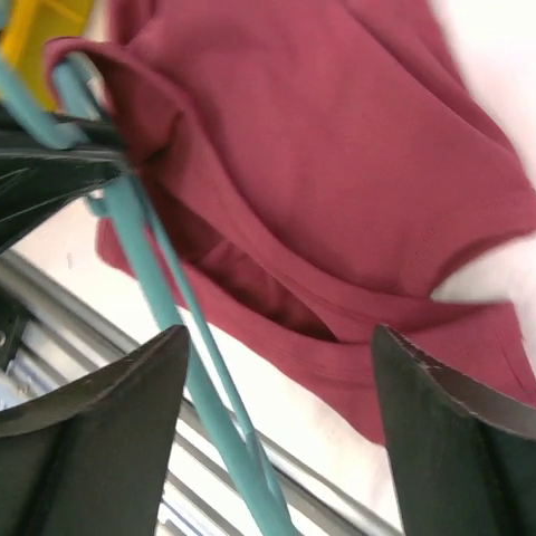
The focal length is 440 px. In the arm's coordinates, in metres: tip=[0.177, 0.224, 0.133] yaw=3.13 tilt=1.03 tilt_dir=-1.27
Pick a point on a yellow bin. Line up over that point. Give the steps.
Yellow bin: at (38, 21)
Spot straight below the gripper: (364, 322)
Offset right in the image ≈ -0.253 m
Offset up in the image ≈ 0.229 m
Image right, in the arm's axes = (cos(yaw), sin(yaw)) = (cos(3.13), sin(3.13)) = (-1.000, 0.012)
Image up, in the arm's axes = (-sin(yaw), cos(yaw)) = (-0.012, -1.000)
Move = offset right * image right + offset up * image up = -0.253 * (-1.000, 0.012) + 0.229 * (-0.012, -1.000) = (0.250, -0.232) m
Goal = tip + move = (0.177, 0.224) + (0.250, -0.232) = (0.427, -0.008) m
Length of the move = sqrt(0.250^2 + (-0.232)^2) = 0.341 m
Already lined up (within 0.02 m)? 0.341 >= 0.02, so no
